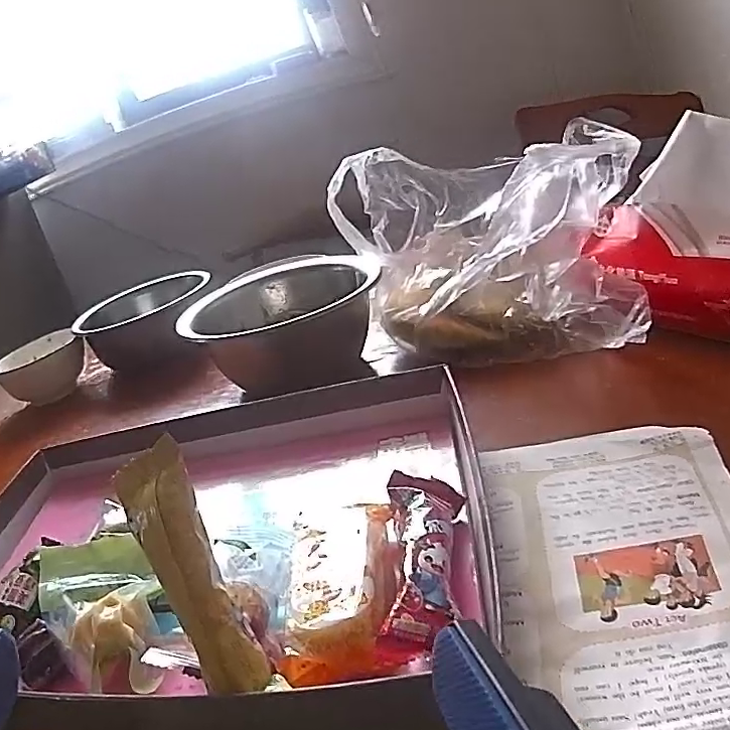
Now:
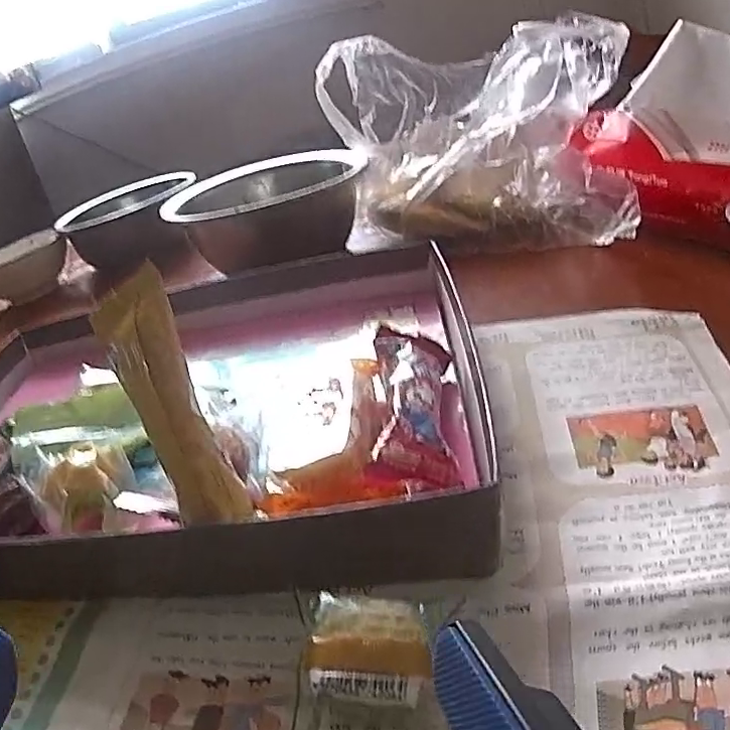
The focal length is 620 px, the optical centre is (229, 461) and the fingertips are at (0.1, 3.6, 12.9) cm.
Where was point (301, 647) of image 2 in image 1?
out of view
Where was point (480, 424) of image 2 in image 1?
[488, 576]
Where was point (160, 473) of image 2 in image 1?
[182, 633]
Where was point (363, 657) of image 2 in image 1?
out of view
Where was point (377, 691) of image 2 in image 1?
out of view
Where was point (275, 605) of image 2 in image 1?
out of view
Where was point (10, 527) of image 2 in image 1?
[40, 670]
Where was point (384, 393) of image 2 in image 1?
[397, 541]
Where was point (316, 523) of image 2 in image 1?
[331, 693]
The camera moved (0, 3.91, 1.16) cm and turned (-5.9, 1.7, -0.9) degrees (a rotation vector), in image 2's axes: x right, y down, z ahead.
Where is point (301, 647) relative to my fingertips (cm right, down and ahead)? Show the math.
Same point in image 1: out of view, so can't triangulate
Depth: about 19.9 cm
Right of the camera: about 2.4 cm
Down from the camera: about 6.2 cm
Offset = (right, down, depth) - fingertips = (2.4, 6.2, 19.9) - (0.1, 3.6, 12.9) = (2.3, 2.6, 7.0) cm
Between the fingers? no
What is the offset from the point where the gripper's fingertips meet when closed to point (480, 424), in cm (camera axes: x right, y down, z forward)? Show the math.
Same point in image 1: (488, 576)
Lens distortion: too large to triangulate
Depth: about 21.7 cm
Right of the camera: about 9.3 cm
Down from the camera: about -1.4 cm
Offset = (right, down, depth) - fingertips = (9.3, -1.4, 21.7) - (0.1, 3.6, 12.9) = (9.2, -5.0, 8.8) cm
Between the fingers? no
